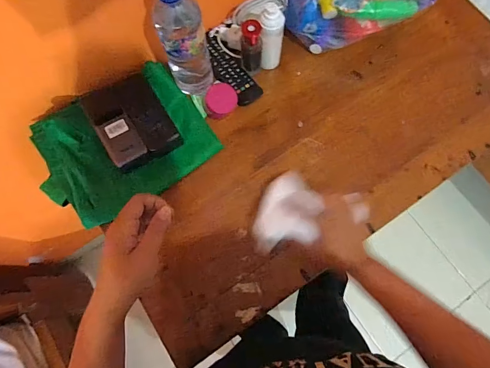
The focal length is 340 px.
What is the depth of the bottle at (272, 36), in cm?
55.8
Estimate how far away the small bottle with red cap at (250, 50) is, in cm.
55.1
